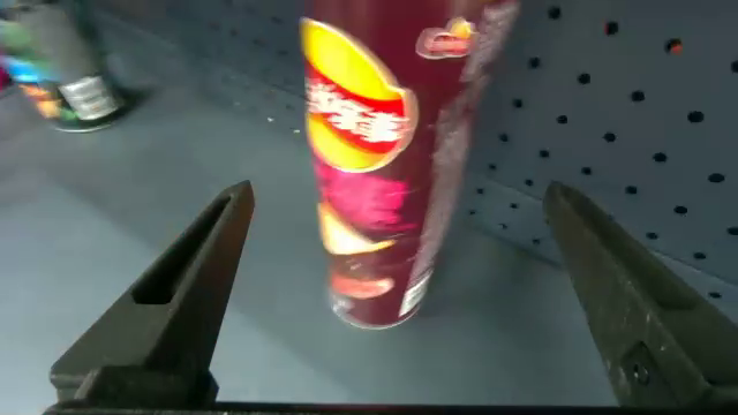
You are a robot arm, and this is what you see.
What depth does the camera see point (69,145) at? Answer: 13 in
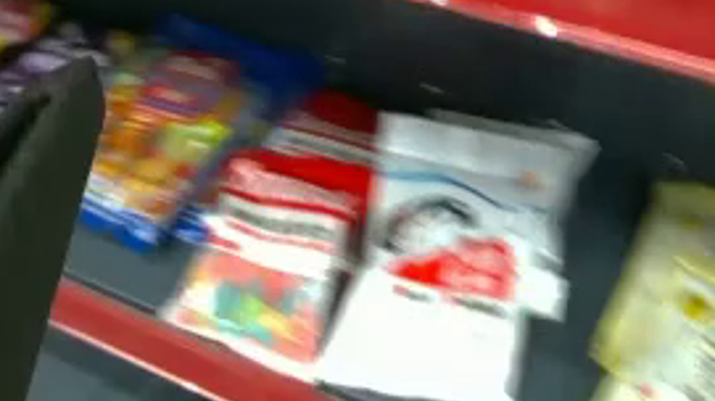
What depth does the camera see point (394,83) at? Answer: 32 in
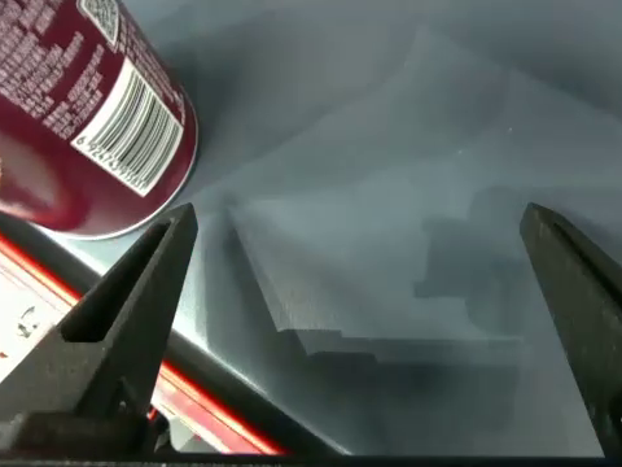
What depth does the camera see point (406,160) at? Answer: 5 in
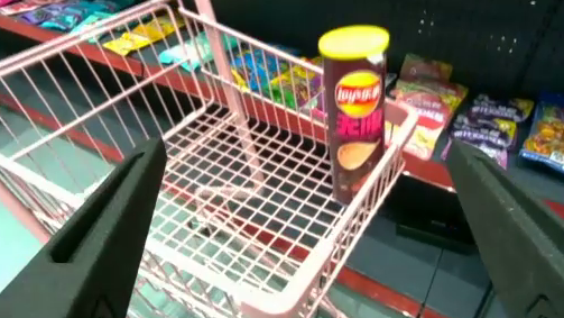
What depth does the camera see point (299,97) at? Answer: 32 in
